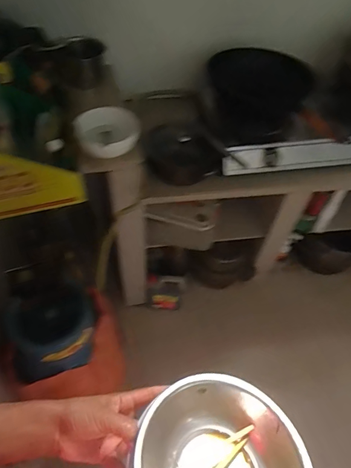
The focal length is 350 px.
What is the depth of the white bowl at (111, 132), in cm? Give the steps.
Edge pixels: (73, 131), (140, 131)
Actual size ≈ 17.4 cm
Size in the image = 140 - 73 = 67 px
Depth = focal length × actual size / size in the image = 350 × 17.4 / 67 = 90.9 cm
